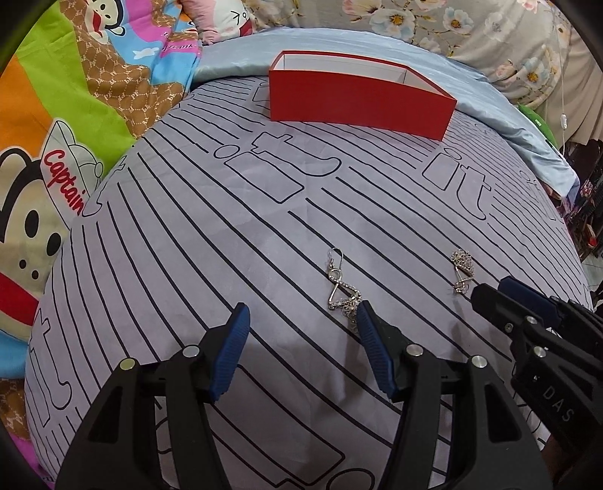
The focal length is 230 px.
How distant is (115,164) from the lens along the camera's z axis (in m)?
0.211

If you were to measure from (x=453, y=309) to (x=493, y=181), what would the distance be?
202 mm

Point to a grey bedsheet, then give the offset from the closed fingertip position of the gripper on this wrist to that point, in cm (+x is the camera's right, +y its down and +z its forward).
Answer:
(211, 241), offset (-6.1, -3.7, 1.9)

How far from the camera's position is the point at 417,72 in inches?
10.69

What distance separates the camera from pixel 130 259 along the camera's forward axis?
137 mm

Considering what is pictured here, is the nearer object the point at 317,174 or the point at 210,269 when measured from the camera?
the point at 210,269

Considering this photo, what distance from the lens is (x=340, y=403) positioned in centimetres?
9.7

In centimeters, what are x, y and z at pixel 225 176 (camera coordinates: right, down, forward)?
(-6.4, -5.8, 18.4)

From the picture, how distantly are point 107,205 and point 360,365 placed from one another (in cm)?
25.0

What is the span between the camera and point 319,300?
130 mm

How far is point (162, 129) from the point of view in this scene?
238 millimetres

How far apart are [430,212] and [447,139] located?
0.172 m

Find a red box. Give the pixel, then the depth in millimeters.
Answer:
(354,100), 217 millimeters

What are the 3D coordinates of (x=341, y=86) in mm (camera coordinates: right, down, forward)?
(42, -169, 203)

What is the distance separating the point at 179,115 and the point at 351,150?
24.8 centimetres

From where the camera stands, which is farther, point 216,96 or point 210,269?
point 216,96

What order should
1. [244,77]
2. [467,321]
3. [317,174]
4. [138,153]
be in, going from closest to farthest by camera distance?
[467,321]
[317,174]
[138,153]
[244,77]

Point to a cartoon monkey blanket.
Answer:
(49, 124)

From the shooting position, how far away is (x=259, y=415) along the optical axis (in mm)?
92

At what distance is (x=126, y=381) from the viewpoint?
0.050 meters
